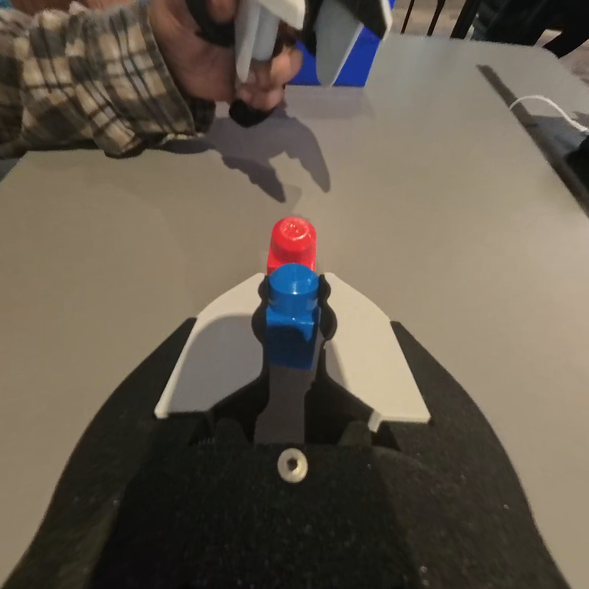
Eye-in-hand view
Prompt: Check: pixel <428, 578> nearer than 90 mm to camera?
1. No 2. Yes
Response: 2

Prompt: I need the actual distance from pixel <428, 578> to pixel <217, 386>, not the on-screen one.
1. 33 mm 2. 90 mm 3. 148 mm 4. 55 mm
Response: 4

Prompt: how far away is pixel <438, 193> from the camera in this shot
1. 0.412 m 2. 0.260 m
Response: 2

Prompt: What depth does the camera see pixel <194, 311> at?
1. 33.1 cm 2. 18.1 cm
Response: 2

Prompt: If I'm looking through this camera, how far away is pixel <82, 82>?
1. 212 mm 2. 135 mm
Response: 1

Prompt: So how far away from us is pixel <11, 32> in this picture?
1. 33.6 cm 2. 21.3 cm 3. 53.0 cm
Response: 2

